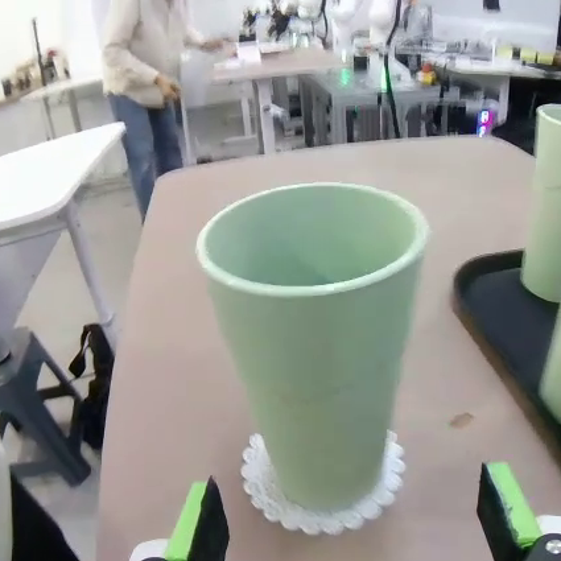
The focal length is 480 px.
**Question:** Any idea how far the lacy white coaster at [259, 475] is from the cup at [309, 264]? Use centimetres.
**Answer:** 13

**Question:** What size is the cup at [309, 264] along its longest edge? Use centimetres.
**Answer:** 13

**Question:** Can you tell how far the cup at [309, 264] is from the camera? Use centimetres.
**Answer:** 23

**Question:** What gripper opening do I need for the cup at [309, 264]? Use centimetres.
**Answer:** 7

